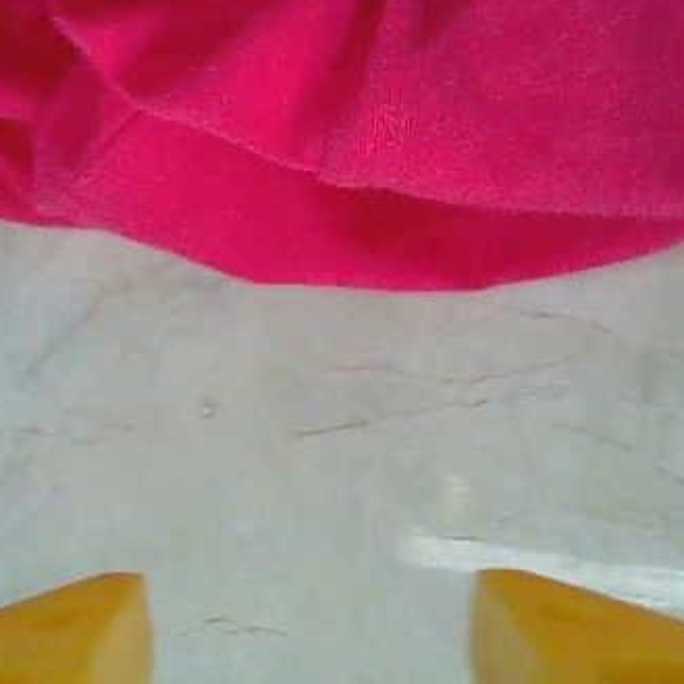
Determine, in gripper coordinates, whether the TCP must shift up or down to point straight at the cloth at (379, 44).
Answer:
Up
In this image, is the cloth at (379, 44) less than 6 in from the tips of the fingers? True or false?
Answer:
True
